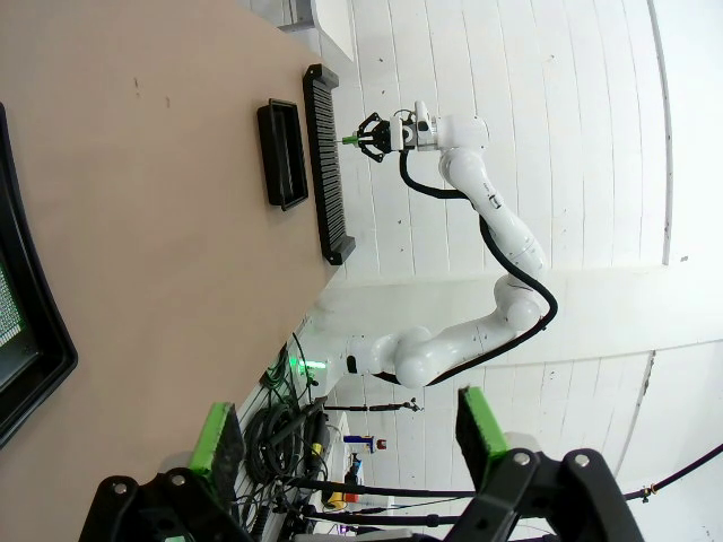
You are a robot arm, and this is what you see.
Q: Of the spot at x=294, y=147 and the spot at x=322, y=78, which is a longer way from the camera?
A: The spot at x=322, y=78.
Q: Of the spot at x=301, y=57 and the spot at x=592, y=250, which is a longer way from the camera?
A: The spot at x=592, y=250.
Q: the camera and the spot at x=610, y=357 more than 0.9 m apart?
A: Yes.
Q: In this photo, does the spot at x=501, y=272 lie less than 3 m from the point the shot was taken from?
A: Yes.
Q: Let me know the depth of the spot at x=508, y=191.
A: 1.99 m.
